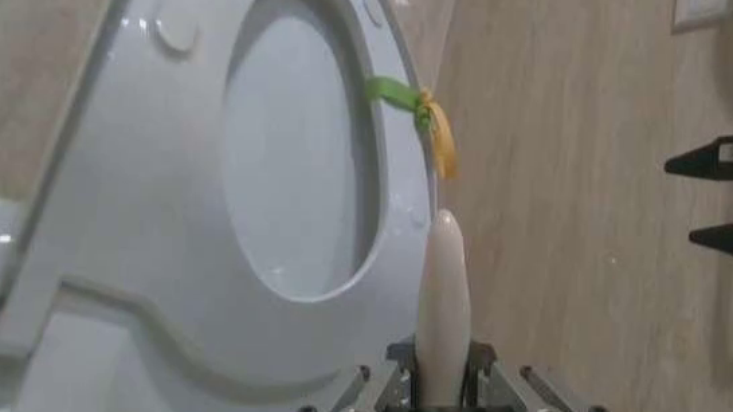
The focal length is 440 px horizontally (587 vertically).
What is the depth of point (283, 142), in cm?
50.8
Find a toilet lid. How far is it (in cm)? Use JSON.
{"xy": [267, 224], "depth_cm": 47.7}
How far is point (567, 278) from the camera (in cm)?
77.1
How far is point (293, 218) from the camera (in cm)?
50.3
